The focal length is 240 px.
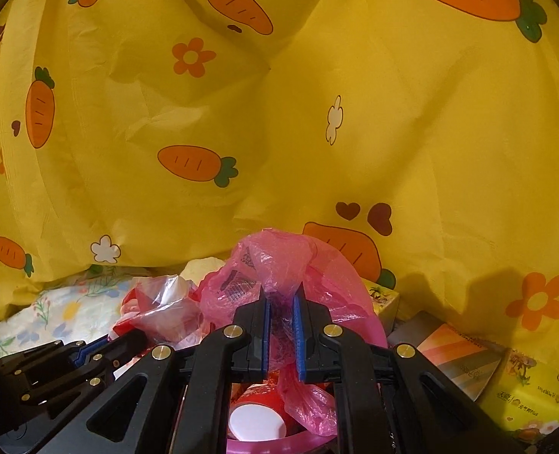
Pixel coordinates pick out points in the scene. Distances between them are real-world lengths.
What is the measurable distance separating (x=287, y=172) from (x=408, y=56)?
31.0cm

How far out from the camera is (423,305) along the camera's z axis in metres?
0.282

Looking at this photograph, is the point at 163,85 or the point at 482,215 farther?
the point at 163,85

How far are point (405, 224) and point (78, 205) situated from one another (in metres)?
0.535

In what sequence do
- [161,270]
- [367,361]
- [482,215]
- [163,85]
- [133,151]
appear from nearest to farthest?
[367,361] < [482,215] < [163,85] < [133,151] < [161,270]

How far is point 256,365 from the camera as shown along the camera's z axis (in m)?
0.065

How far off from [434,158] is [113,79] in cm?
58.8

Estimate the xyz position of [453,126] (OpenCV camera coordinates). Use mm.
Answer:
(179, -104, 179)

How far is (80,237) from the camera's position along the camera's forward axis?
325 mm

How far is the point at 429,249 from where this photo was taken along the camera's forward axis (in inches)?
10.19

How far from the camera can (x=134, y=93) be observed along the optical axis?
35.7 cm

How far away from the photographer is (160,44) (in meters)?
0.299

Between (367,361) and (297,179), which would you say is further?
(297,179)

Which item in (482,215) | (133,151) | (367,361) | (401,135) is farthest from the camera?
(133,151)

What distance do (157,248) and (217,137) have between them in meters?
0.257

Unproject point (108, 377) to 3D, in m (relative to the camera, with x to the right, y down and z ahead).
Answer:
(-0.096, 0.084, 0.085)

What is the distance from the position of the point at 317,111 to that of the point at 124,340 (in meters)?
0.373

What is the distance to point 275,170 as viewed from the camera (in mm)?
475

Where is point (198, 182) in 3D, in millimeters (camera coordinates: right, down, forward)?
(-172, -94, 473)

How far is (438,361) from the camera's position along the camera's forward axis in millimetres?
192

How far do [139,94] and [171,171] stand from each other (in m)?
0.187

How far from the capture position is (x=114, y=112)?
0.356 metres

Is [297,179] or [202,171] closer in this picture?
[297,179]
